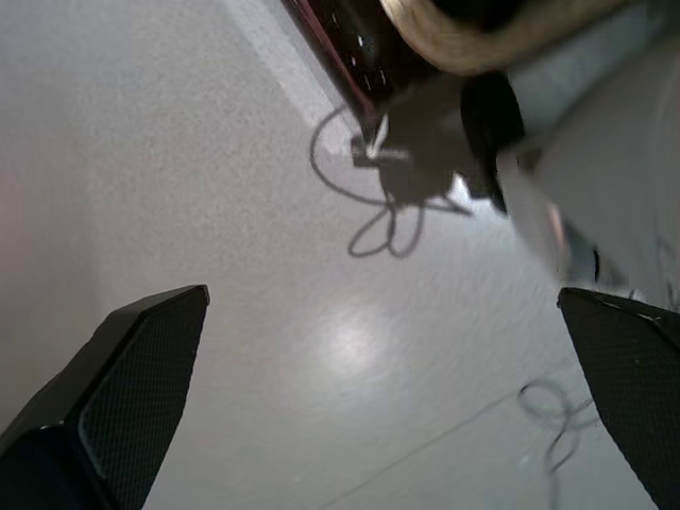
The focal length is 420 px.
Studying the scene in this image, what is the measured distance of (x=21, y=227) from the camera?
0.75 m

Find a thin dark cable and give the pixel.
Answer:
(387,207)

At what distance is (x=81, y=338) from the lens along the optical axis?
800 millimetres

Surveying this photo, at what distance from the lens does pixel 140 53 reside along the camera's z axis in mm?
601

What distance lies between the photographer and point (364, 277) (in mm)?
642

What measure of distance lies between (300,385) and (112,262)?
0.40 metres

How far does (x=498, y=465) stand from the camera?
0.68m

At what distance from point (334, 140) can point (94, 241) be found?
0.47 metres

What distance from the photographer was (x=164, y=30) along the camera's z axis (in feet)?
1.92

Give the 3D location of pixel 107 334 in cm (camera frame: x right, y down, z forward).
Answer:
(-4.5, 1.5, 8.0)

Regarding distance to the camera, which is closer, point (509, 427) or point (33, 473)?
point (33, 473)

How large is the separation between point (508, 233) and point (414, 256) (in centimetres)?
13.3

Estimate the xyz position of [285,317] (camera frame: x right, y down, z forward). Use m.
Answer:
(-0.090, 0.097, 0.691)

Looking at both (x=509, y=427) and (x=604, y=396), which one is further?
(x=509, y=427)

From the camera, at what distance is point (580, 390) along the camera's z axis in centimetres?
61.2

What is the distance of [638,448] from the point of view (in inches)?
3.14

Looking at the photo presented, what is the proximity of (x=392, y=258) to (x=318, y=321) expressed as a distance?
16.3 centimetres

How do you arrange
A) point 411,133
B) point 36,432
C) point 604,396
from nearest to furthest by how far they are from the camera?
point 36,432 < point 604,396 < point 411,133
